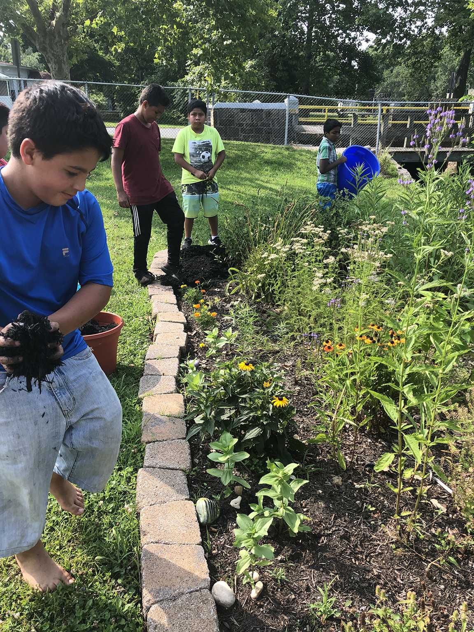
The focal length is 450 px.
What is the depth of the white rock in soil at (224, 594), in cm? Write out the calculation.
Endpoints: (216, 582), (229, 607)
True size ~ 10.5 cm
Size in pixels = sqrt((229 - 216)**2 + (607 - 582)**2) = 28 px
Depth = focal length * true size / size in pixels = 450 * 10.5 / 28 = 168.8 cm
